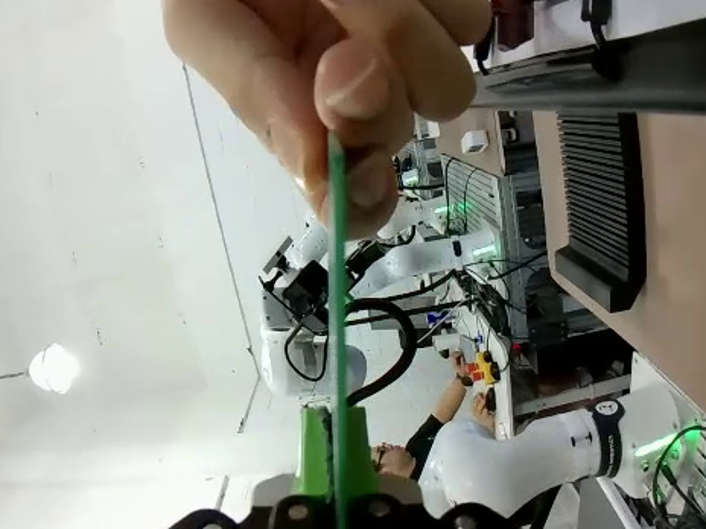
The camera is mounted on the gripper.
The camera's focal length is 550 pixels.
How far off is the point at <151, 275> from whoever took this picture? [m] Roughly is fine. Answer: 4.81m
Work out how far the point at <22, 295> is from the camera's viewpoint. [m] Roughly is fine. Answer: 4.76m
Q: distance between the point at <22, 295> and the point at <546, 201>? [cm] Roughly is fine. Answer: 535cm
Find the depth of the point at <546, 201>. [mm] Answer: 849mm
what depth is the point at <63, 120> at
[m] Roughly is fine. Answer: 4.26m
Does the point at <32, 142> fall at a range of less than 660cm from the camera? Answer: yes
